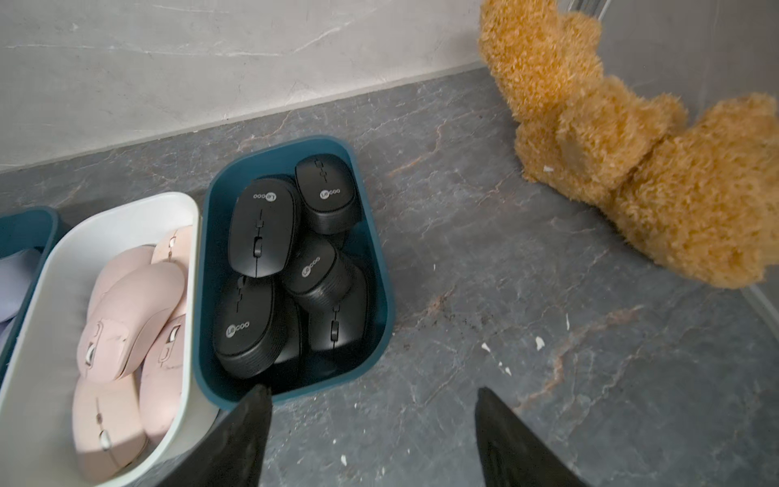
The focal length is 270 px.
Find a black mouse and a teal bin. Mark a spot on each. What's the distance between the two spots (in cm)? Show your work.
Black mouse: pixel (266, 212), depth ≈ 25.2 cm
Teal bin: pixel (277, 159), depth ≈ 31.7 cm
Gap in the image plane ≈ 6.5 cm
Depth gap = 31.7 − 25.2 = 6.5 cm
Distance = √(gap in the image plane² + depth gap²) = √(6.5² + 6.5²) = 9.2 cm
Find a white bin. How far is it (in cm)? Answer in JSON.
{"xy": [52, 342], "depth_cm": 26.1}
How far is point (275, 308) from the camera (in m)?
0.234
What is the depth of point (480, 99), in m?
0.402
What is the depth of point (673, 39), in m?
0.313
